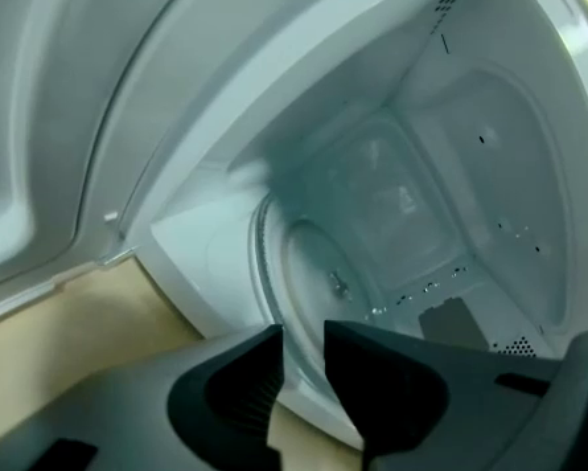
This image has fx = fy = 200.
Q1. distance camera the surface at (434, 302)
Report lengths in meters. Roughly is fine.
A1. That's 0.26 meters.

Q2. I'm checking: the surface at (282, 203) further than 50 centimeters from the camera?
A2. no

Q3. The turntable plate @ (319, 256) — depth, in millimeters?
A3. Close to 229 millimeters.

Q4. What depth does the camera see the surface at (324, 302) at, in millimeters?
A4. 192 millimeters.

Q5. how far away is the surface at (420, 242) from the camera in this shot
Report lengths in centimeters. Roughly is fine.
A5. 29 centimeters.

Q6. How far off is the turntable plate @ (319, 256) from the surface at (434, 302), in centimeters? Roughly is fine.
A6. Best guess: 20 centimeters.

